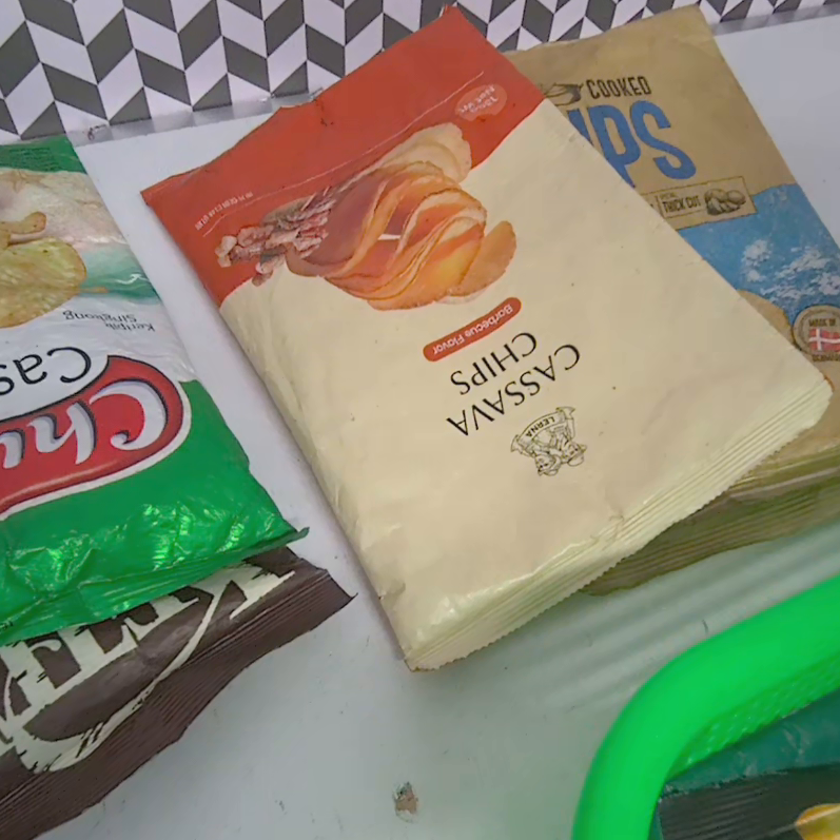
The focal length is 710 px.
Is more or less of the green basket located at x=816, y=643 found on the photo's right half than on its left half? more
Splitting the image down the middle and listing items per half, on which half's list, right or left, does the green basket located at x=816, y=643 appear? right
